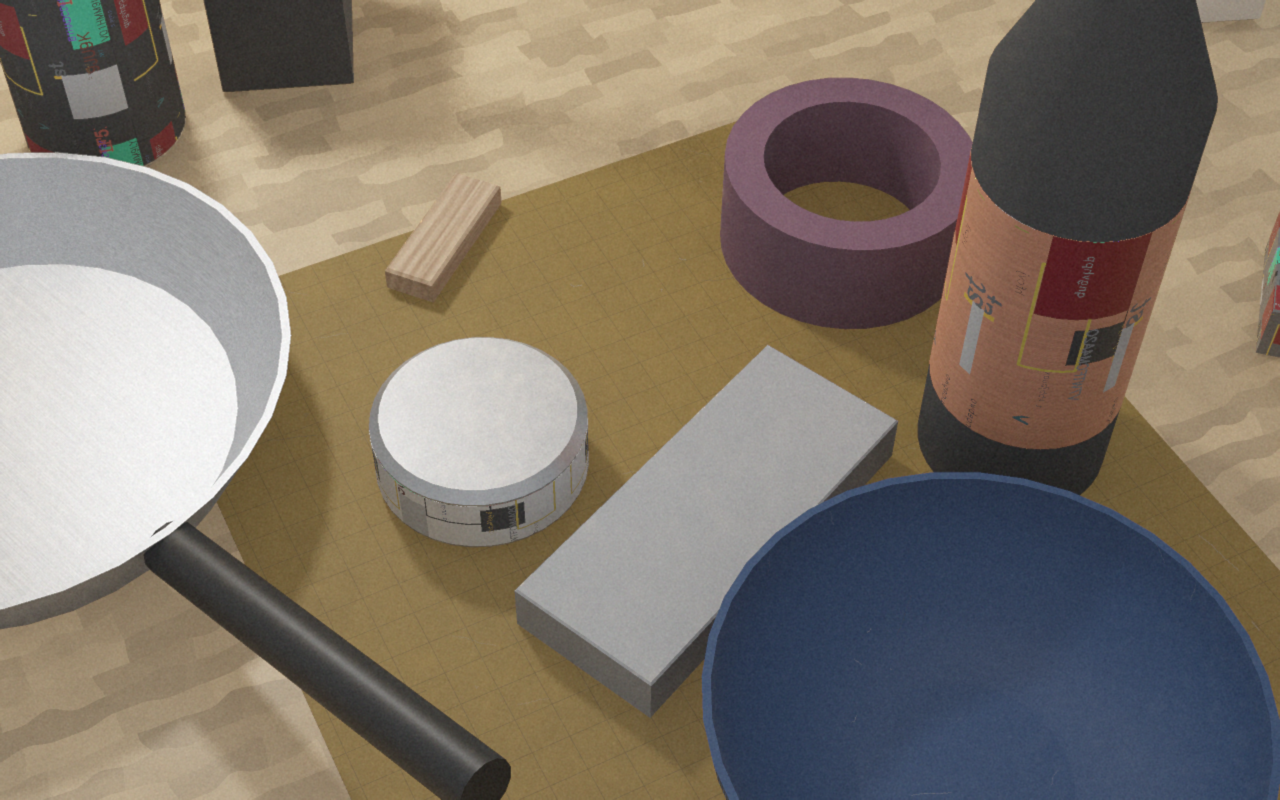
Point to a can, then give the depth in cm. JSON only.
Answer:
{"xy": [480, 441], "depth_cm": 70.4}

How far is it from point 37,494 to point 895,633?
33.8 centimetres

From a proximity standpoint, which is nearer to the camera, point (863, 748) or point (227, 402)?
point (863, 748)

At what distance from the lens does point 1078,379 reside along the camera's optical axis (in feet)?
2.190

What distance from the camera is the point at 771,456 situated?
715 mm

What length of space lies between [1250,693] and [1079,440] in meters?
0.122

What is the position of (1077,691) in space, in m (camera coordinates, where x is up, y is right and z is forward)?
(-0.106, 0.158, 0.666)

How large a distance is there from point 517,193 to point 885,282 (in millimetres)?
181

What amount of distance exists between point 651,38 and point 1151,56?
0.386 metres

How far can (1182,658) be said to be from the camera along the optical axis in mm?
648

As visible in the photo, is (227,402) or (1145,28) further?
(227,402)

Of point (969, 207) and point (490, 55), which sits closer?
point (969, 207)

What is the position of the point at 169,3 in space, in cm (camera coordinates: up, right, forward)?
(20.1, -23.8, 93.2)

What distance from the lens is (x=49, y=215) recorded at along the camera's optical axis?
2.619 ft

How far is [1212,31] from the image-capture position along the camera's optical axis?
36.45 inches

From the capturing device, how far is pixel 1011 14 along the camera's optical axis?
0.933m

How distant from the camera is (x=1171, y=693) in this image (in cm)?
64.8

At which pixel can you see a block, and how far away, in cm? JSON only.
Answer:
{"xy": [443, 237], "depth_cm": 80.6}

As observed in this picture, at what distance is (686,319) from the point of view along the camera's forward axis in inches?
31.24
